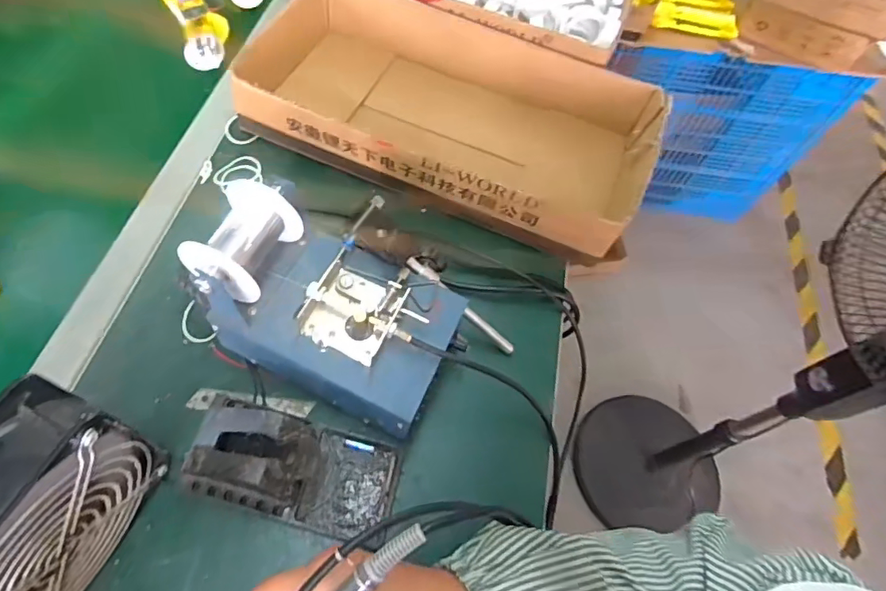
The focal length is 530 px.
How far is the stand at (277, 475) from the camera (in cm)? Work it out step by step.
Opposite edges: (195, 435), (392, 502)
Actual size ~ 15.2 cm
Size in the image = sqrt((392 - 195)**2 + (502 - 435)**2) = 208 px
Depth = focal length * actual size / size in the image = 530 * 15.2 / 208 = 38.7 cm
